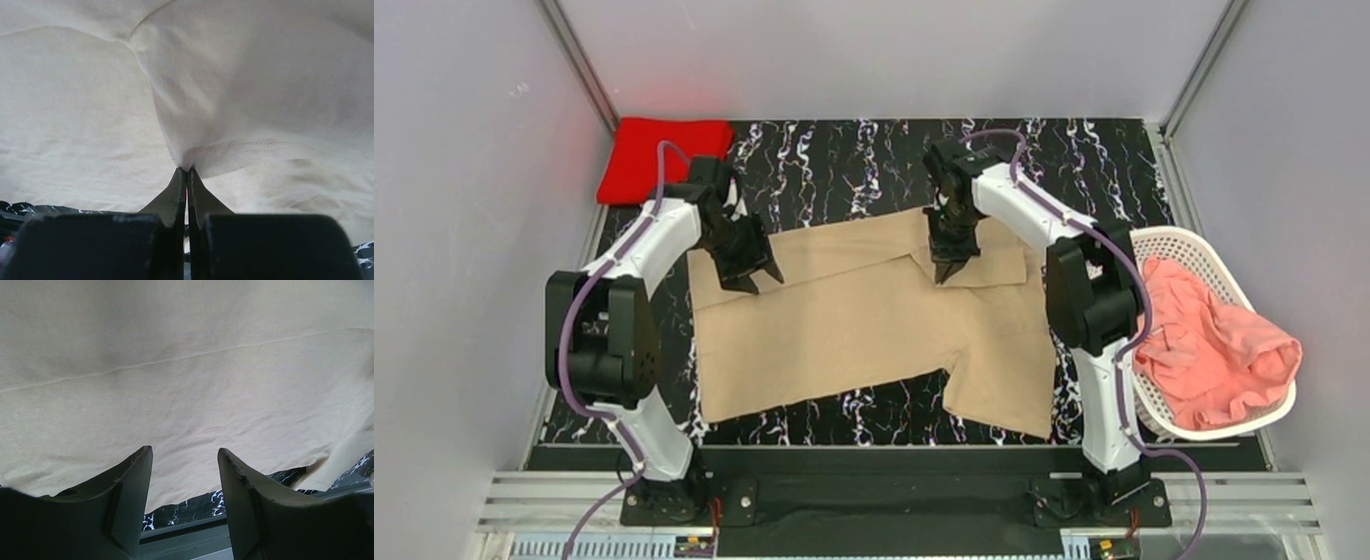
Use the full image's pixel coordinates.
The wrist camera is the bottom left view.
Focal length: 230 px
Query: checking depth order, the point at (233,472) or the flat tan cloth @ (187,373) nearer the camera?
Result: It's the point at (233,472).
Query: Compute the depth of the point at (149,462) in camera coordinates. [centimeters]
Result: Estimated at 13.7 cm.
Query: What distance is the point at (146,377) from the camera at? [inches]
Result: Roughly 7.3 in.
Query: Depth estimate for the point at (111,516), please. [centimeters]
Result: 7.4 cm, roughly.
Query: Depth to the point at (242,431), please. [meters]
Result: 0.275 m or so.
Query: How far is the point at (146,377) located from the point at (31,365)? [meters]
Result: Close to 0.079 m.
